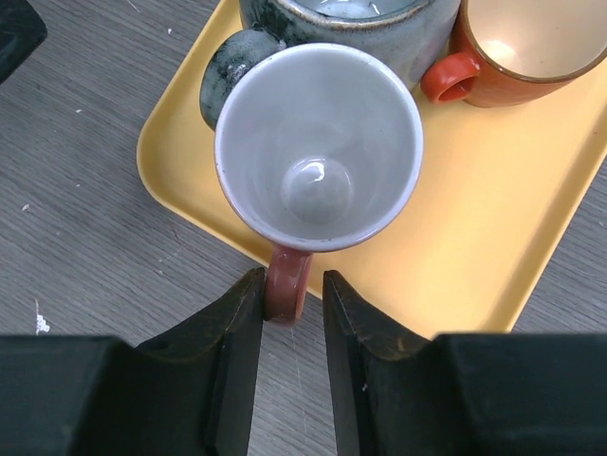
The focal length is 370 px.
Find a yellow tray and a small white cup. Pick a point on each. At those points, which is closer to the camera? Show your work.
Yellow tray: pixel (460, 260), depth: about 19.9 cm
Small white cup: pixel (319, 135), depth: about 16.1 cm
Depths: 16.1 < 19.9
Answer: small white cup
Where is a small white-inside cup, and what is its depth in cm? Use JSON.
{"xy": [538, 38], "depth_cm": 18.5}
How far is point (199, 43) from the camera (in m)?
0.207
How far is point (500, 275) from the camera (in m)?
0.197
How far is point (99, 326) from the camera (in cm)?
21.1
